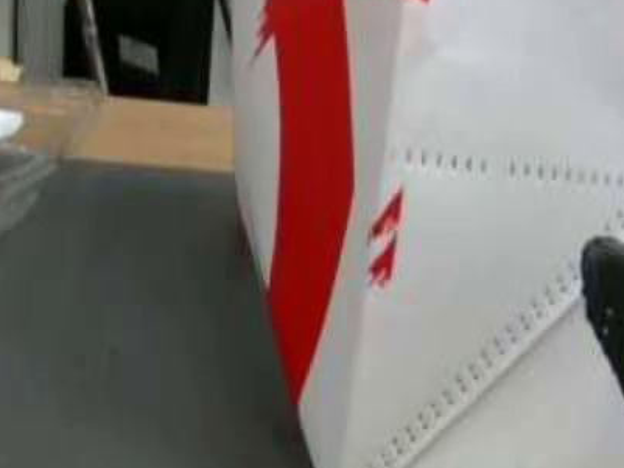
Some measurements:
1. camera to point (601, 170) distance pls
Roughly 23.3 cm from the viewpoint.
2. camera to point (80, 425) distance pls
Roughly 27.8 cm from the viewpoint.
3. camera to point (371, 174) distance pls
Roughly 22.3 cm from the viewpoint.
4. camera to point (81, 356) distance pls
Roughly 32.1 cm from the viewpoint.
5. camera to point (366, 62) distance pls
Roughly 22.4 cm from the viewpoint.
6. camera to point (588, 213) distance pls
Roughly 23.5 cm from the viewpoint.
